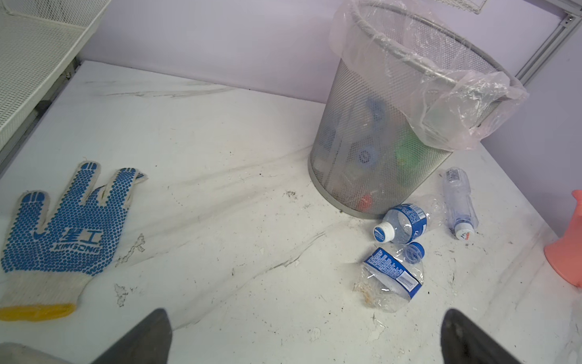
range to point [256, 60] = 668 millimeters
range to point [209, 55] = 645 millimeters
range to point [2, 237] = 345 millimeters
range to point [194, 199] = 445 millimeters
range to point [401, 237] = 455 millimeters
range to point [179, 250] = 388 millimeters
